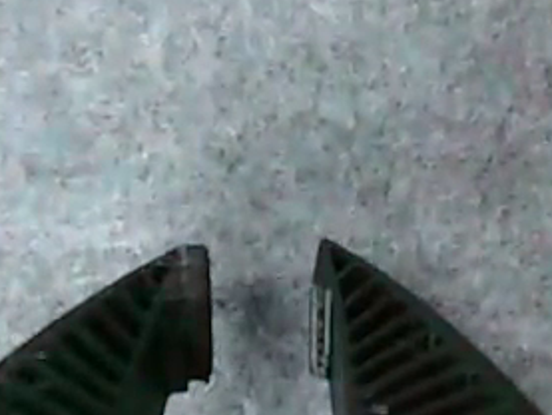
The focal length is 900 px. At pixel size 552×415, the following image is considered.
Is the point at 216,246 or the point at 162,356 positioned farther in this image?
the point at 216,246

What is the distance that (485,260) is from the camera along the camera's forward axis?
0.454 feet

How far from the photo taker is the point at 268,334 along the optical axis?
0.452 feet

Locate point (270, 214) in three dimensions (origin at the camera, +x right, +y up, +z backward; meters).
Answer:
(-0.001, -0.001, -0.136)

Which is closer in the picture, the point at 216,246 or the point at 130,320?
the point at 130,320

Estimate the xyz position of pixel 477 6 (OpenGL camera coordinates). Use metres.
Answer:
(0.030, 0.030, -0.135)

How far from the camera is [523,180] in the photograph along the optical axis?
0.137m

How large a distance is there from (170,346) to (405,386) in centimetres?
3.2

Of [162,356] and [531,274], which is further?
[531,274]

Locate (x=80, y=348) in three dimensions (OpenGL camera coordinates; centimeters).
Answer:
(-2.3, -1.6, -10.7)

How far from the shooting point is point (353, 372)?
104 mm

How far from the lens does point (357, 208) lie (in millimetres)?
137

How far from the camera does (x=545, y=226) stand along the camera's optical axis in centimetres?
13.8

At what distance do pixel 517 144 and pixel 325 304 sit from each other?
40 mm

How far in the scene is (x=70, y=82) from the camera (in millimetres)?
134

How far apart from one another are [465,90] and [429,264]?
26 millimetres

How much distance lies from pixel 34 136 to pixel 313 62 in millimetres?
43

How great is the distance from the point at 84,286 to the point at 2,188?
19 millimetres

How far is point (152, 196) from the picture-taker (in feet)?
0.445

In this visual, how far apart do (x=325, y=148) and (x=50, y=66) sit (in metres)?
0.043

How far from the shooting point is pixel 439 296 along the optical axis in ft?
0.455
